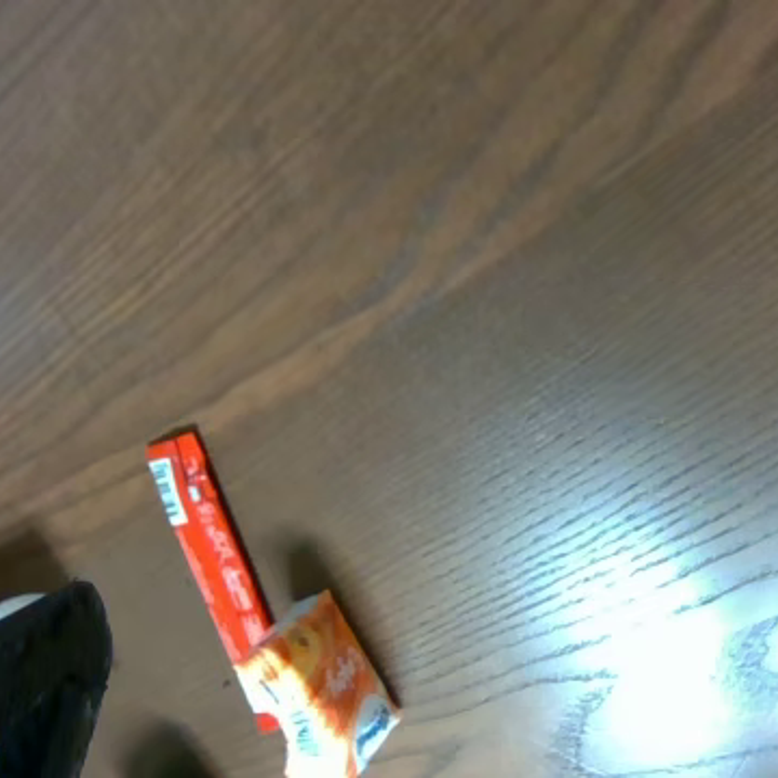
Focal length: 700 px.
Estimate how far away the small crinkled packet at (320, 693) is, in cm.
32.4
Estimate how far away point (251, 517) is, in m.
0.340
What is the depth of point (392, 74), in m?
0.273
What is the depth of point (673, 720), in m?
0.301
